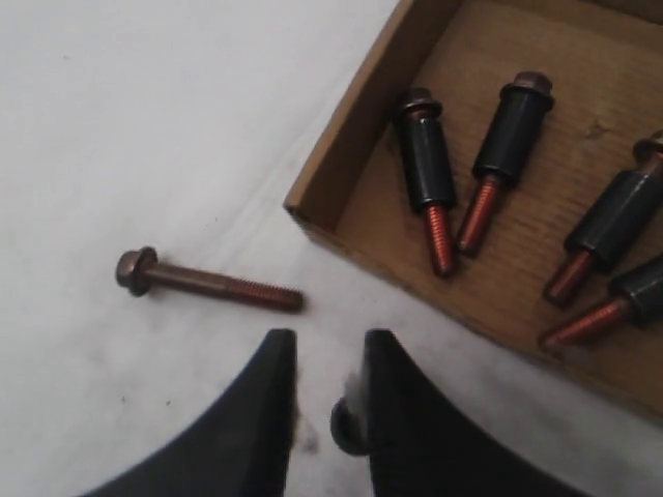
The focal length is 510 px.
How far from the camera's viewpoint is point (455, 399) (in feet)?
0.596

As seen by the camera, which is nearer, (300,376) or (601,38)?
(300,376)

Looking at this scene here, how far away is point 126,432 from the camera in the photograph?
0.643 feet

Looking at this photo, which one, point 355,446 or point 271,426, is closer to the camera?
point 271,426

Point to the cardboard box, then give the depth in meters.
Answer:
[342,144], 0.184 meters

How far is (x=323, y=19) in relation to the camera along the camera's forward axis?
0.243m

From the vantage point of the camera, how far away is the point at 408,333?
191mm

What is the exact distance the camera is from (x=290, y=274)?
0.675 feet

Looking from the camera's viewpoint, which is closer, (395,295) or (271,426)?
(271,426)

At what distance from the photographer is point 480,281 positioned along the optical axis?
19.1cm

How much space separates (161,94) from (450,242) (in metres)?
0.153

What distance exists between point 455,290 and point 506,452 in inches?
4.83

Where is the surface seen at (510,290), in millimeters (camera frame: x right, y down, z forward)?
(66, 24, 189)

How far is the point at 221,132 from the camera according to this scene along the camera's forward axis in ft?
0.761

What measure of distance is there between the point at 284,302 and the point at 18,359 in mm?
116

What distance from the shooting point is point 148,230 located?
222 mm

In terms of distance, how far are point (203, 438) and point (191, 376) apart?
134 millimetres

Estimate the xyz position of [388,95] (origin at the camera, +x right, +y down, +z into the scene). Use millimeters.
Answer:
(23, -53, 205)
